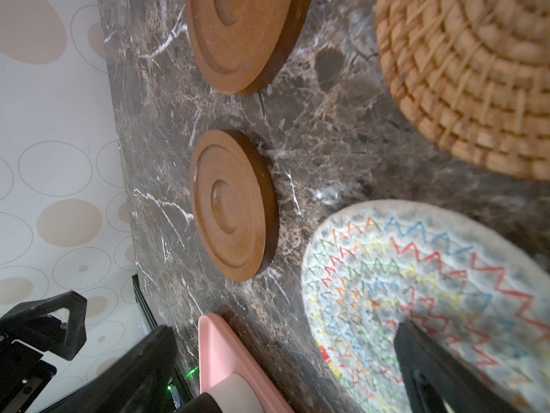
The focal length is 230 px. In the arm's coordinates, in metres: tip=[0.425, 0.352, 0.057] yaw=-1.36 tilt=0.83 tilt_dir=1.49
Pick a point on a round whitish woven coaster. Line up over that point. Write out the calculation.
Round whitish woven coaster: at (500, 72)
Where the gripper would land: (333, 297)
Gap right in the picture: about 0.049 m
Gap up in the picture: about 0.090 m
Picture right, in the arm's axes = (cos(yaw), sin(yaw)) = (cos(-1.36), sin(-1.36)) = (0.209, -0.978)
Picture up, in the arm's axes = (-sin(yaw), cos(yaw)) = (0.978, 0.209)
Move = gap right * picture right + gap up * picture up = 0.049 * (0.209, -0.978) + 0.090 * (0.978, 0.209) = (0.098, -0.029) m
Target = tip + move = (0.425, 0.352) + (0.098, -0.029) = (0.523, 0.323) m
Distance to move = sqrt(0.098^2 + (-0.029)^2) = 0.102 m
Lined up before moving (within 0.02 m)? 0.102 >= 0.02, so no
